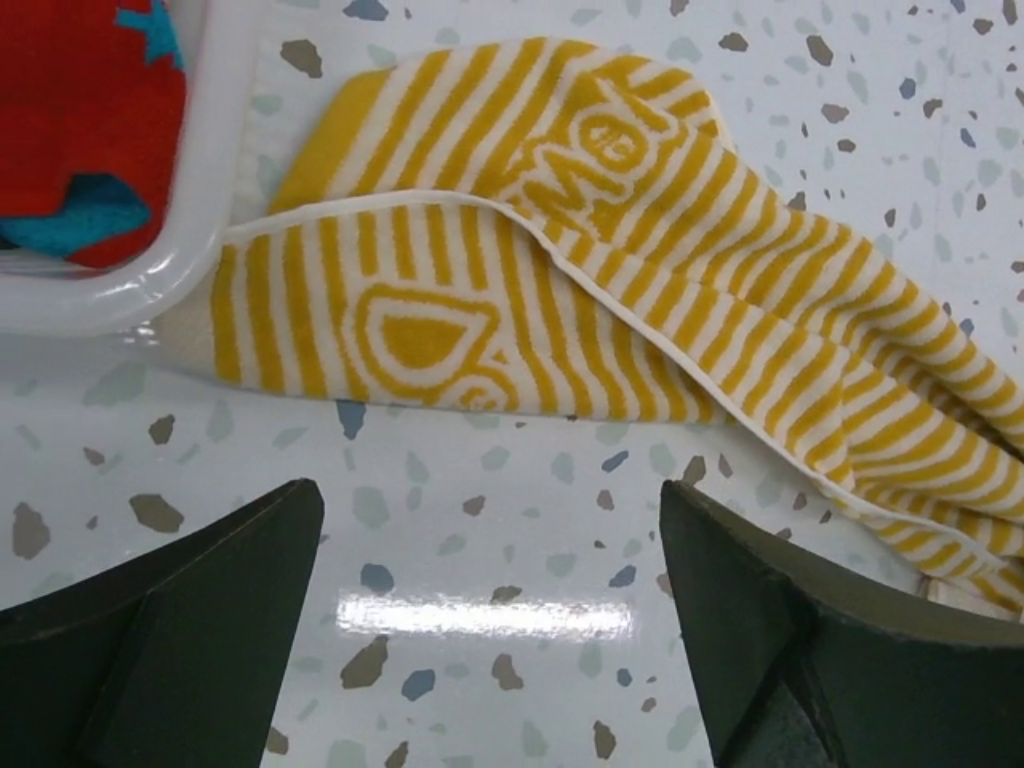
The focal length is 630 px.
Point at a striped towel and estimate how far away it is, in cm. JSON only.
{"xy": [524, 228], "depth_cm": 28.7}
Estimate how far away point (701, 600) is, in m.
0.115
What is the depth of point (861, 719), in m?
0.063
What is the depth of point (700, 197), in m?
0.299
